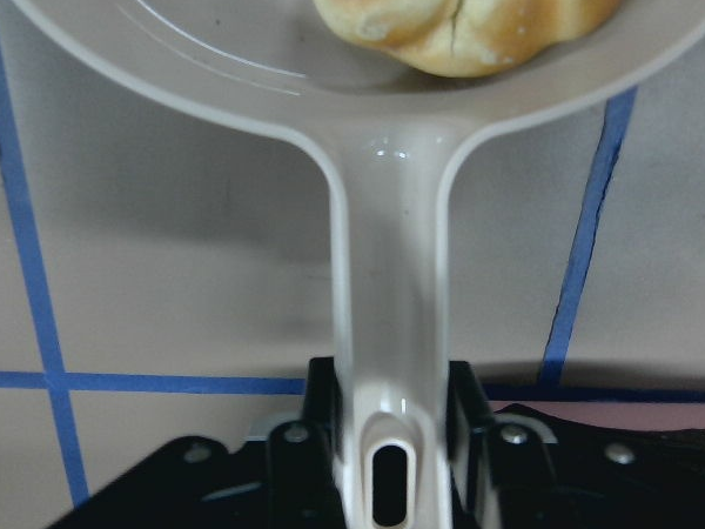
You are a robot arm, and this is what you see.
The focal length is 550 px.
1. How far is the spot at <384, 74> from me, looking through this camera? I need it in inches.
About 7in from the camera.
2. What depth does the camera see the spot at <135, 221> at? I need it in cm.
I'd estimate 23cm.
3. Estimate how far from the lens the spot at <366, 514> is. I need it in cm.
The depth is 15cm.
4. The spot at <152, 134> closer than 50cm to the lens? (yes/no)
yes
